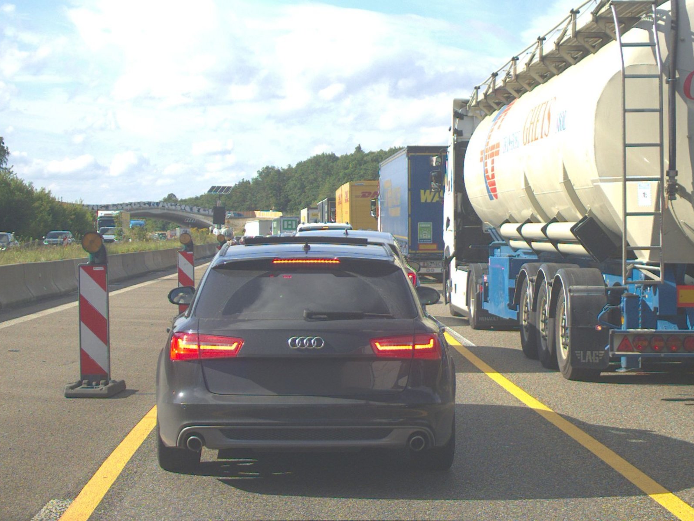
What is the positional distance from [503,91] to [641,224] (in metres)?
9.41

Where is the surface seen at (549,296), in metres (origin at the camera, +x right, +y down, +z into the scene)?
(2.34, 0.41, 17.18)

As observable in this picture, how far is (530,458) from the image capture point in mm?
10194

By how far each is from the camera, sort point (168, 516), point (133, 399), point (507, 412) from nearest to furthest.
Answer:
point (168, 516), point (507, 412), point (133, 399)

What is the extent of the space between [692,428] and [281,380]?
4677 mm

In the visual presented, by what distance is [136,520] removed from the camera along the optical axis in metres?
8.10

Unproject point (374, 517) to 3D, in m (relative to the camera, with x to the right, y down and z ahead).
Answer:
(0.15, 1.38, 8.02)

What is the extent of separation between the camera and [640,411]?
12862 millimetres

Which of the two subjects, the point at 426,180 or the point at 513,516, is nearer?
the point at 513,516

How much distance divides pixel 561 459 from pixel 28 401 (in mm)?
5431

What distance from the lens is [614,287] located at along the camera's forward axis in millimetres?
14949

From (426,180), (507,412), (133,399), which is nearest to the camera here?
(507,412)

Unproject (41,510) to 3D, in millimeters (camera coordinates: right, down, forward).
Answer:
(-1677, 1363, 8160)

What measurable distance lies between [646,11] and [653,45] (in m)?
0.66

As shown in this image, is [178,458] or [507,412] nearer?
[178,458]

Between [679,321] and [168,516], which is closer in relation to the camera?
[168,516]

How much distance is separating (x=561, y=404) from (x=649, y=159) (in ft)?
7.57

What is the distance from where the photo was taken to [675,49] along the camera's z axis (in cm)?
1304

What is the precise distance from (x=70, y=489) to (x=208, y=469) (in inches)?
32.2

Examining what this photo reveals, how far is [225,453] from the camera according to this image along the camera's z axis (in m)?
8.56

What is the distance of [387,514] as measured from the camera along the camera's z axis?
8.14m

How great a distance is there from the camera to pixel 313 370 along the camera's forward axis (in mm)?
8461

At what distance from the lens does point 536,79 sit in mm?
19025
